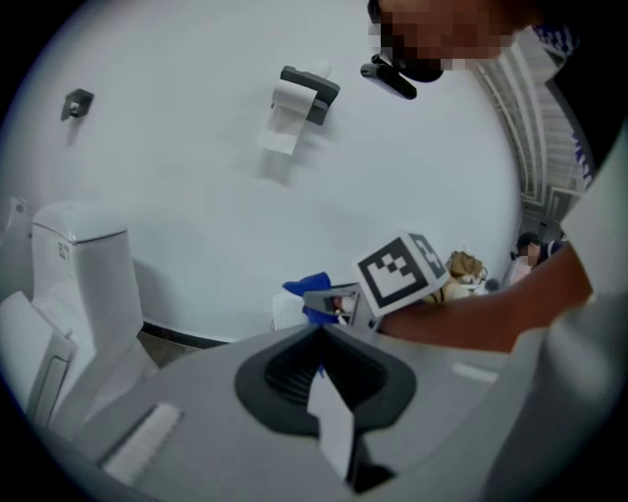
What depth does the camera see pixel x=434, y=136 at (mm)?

Maybe 498mm.

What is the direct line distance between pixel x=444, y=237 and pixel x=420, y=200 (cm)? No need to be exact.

About 35cm.

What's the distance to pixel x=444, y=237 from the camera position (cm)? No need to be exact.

Roughly 73cm from the viewpoint.

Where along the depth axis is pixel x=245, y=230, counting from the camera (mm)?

It's 448mm away.

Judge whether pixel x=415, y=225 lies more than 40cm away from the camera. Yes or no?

Yes

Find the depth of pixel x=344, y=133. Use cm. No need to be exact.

Depth: 42cm.

